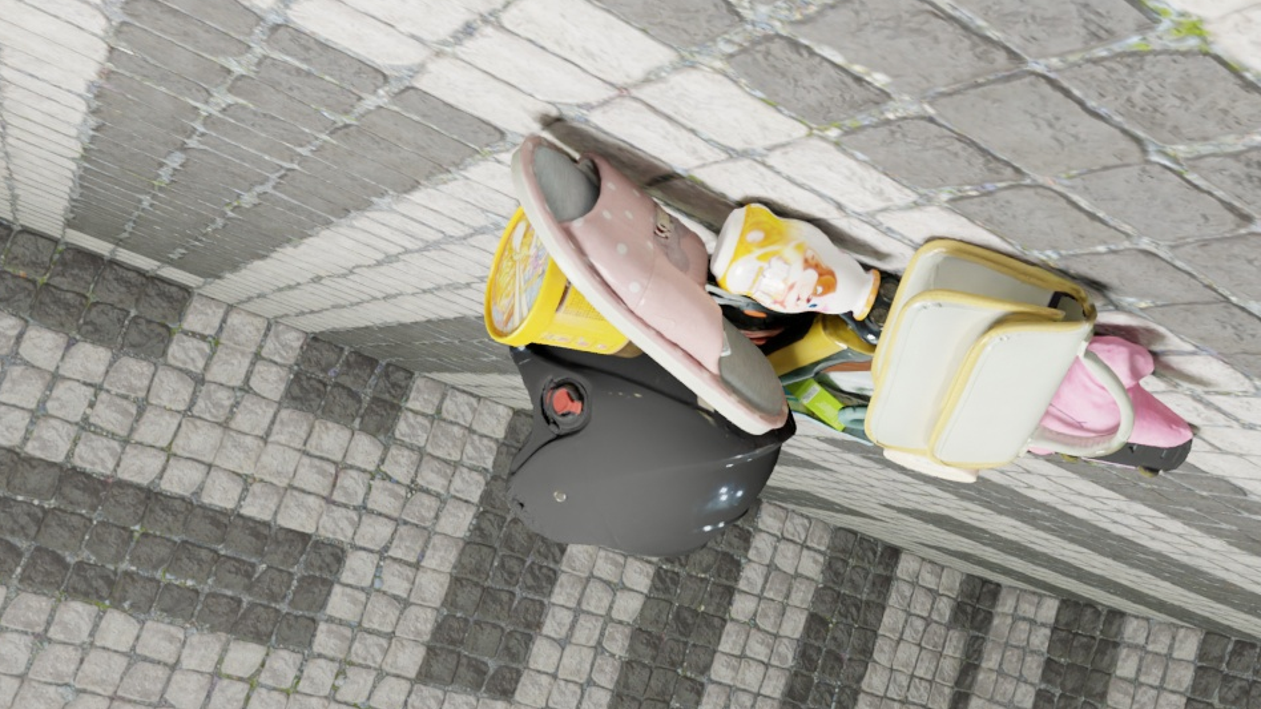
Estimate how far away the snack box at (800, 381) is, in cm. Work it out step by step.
Edges: (820, 319), (820, 421)
True span ~ 10.4 cm
Span in pixels = 421 - 319 = 102 px
Focal length ~ 1220 px
Depth = focal length * true span / span in pixels = 1220 * 10.4 / 102 = 124.4 cm
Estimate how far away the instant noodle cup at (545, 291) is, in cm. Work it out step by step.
Edges: (518, 208), (639, 355)
True span ~ 15.2 cm
Span in pixels = sqrt((639 - 518)**2 + (355 - 208)**2) = 190 px
Depth = focal length * true span / span in pixels = 1220 * 15.2 / 190 = 97.6 cm
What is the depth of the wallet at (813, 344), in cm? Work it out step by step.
Edges: (770, 362), (870, 346)
True span ~ 8.5 cm
Span in pixels = sqrt((870 - 770)**2 + (362 - 346)**2) = 101 px
Depth = focal length * true span / span in pixels = 1220 * 8.5 / 101 = 102.7 cm
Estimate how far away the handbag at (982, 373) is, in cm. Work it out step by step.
Edges: (866, 412), (1132, 412)
True span ~ 17.3 cm
Span in pixels = 1132 - 866 = 266 px
Depth = focal length * true span / span in pixels = 1220 * 17.3 / 266 = 79.3 cm
